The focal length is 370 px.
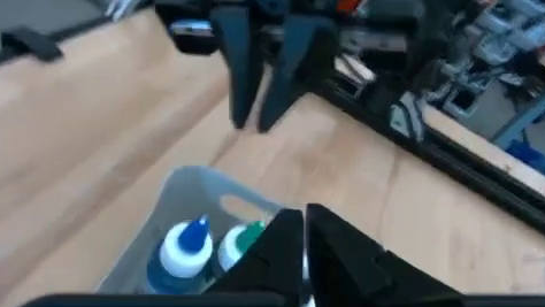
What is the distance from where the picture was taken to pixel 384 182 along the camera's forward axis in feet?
1.584

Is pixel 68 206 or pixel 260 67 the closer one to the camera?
pixel 260 67

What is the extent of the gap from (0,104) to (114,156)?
0.113 metres

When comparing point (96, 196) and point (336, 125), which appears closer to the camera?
point (96, 196)

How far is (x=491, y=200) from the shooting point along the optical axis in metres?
0.548

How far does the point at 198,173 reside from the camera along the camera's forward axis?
0.890ft

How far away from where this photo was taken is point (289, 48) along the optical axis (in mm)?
233

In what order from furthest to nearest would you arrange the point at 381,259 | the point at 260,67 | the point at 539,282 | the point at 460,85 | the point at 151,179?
the point at 460,85 → the point at 539,282 → the point at 151,179 → the point at 260,67 → the point at 381,259

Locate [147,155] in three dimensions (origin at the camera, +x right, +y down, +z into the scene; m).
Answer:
(-0.122, 0.002, 0.363)

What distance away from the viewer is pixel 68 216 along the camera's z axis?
0.956 ft

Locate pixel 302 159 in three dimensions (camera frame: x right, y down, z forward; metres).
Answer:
(0.036, 0.007, 0.452)

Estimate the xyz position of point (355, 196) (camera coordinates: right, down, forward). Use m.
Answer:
(0.098, 0.050, 0.443)

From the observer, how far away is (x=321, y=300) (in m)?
0.087

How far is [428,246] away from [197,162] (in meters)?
0.281

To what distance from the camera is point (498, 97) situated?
286.8 centimetres

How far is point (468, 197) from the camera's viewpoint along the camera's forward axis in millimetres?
536

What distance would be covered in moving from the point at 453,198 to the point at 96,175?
0.453 metres

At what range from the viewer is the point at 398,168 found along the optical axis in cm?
51.6

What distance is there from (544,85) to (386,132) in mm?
2053

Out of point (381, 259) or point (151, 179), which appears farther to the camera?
point (151, 179)

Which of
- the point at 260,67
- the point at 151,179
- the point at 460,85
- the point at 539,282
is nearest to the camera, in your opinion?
the point at 260,67

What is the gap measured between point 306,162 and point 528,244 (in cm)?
33.9

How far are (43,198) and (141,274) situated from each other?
10.4cm
